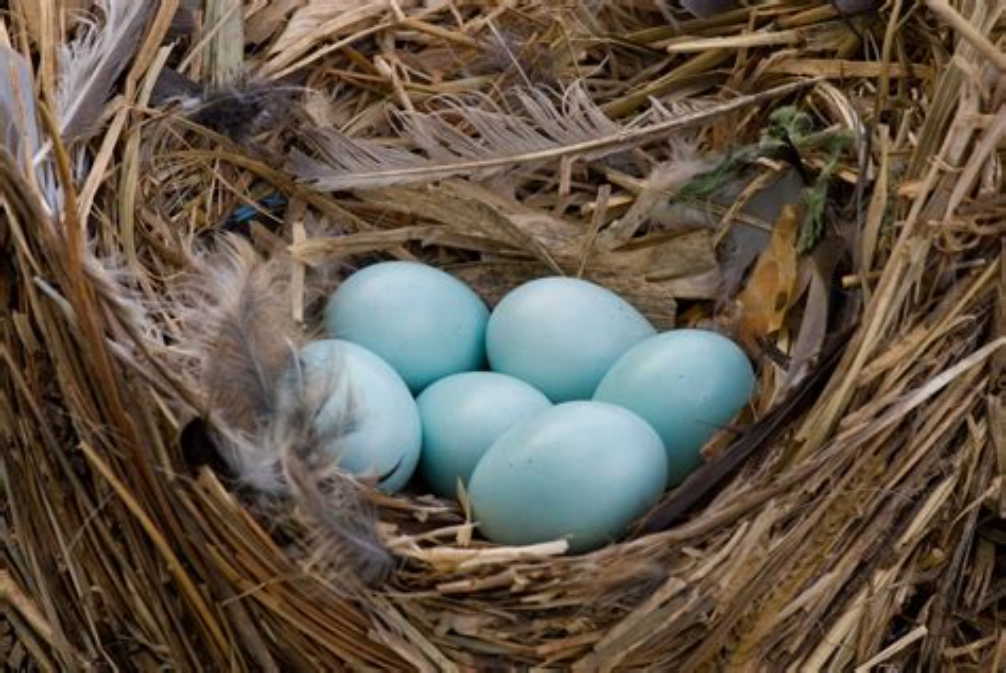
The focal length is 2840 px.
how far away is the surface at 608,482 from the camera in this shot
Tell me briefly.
40.5 centimetres.
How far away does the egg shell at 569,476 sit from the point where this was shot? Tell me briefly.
The egg shell at 569,476 sits about 40.5 centimetres away.
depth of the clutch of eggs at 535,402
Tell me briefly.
The clutch of eggs at 535,402 sits about 43.9 centimetres away.
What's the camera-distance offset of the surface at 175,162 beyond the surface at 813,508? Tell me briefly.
The gap is 8.2 centimetres.
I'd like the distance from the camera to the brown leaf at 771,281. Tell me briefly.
About 43.9 centimetres.
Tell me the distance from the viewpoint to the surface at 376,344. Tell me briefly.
Around 45.1 centimetres.
